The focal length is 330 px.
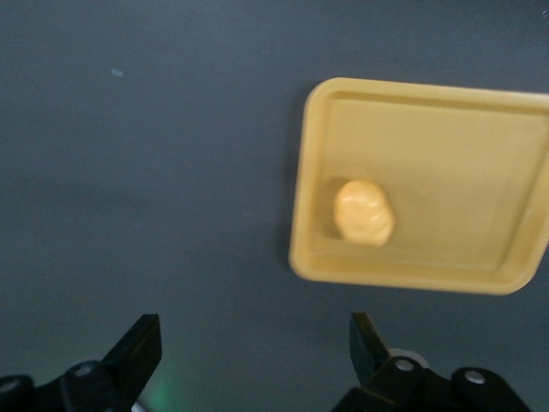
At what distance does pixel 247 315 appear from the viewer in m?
0.529

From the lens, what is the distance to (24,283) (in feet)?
1.702

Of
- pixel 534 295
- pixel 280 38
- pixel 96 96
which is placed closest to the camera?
pixel 280 38

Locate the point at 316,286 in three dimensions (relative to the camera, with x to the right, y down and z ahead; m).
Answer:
(0.059, 0.116, 0.503)

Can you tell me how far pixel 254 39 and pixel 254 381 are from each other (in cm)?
53.9

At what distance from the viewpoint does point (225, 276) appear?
50.2 cm

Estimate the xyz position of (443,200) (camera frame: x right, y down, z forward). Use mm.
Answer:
(220, -12, 438)

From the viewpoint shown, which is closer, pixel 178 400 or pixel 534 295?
pixel 534 295

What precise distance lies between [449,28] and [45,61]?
469 millimetres

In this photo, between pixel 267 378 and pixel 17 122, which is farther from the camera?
pixel 267 378

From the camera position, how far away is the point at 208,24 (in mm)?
373

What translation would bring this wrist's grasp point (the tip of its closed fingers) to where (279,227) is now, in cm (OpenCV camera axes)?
(1.3, -3.7, 30.4)

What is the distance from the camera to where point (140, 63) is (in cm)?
39.1

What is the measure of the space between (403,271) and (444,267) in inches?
2.43

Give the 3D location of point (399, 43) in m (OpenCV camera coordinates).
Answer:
(0.138, -0.188, 0.373)

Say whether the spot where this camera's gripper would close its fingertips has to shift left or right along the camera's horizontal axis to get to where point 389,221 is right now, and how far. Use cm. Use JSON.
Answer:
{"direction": "right", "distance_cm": 15.2}

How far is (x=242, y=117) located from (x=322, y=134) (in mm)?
102

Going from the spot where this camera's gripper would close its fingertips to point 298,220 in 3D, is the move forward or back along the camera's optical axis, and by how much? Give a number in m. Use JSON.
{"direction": "forward", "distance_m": 0.270}

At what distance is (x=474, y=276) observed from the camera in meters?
0.470

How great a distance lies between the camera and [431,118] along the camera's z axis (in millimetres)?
399

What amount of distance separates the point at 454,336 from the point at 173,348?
0.463 metres

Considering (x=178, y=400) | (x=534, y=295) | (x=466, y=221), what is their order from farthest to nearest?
(x=178, y=400) > (x=534, y=295) > (x=466, y=221)

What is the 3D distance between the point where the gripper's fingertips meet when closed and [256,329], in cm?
39.8

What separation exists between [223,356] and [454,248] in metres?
0.405

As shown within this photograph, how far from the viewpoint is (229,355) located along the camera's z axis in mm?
563

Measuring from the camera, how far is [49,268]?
1.663 ft

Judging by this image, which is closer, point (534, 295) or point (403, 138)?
point (403, 138)
